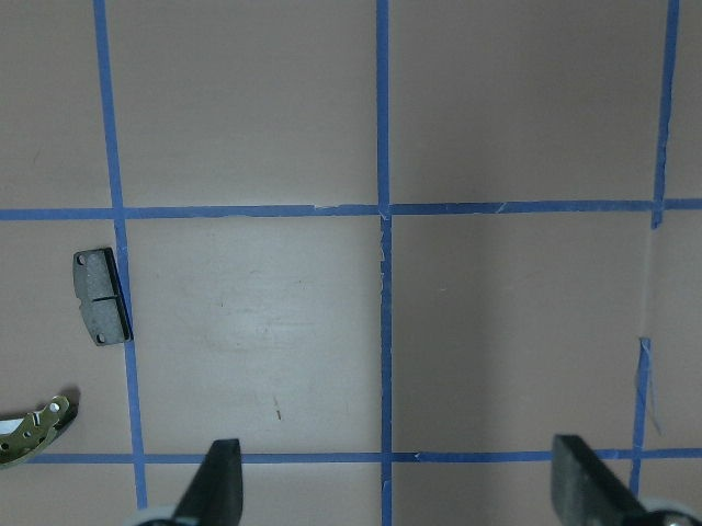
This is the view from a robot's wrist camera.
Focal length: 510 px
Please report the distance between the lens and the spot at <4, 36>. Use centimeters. It's 43.6 centimeters away.
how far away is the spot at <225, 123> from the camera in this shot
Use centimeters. Around 44.5 centimeters.
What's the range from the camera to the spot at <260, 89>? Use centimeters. The spot at <260, 89> sits about 44.0 centimeters away.
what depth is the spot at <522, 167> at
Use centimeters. Roughly 44.8 centimeters.
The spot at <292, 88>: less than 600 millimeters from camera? yes
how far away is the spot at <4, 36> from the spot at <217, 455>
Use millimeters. Around 473 millimeters.
